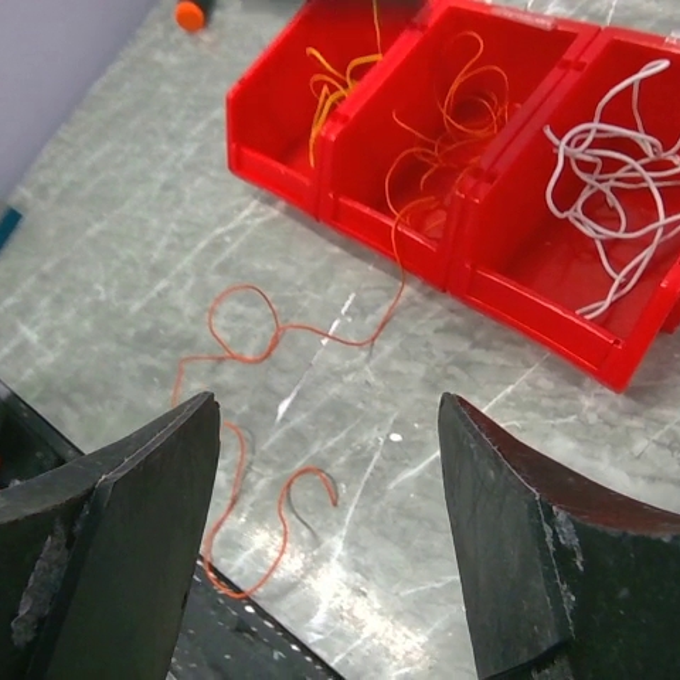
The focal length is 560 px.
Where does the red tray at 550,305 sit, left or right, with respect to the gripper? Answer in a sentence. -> To center on the red tray at 550,305, the arm must translate right.
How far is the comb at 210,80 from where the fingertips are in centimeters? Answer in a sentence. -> There isn't a comb in this view.
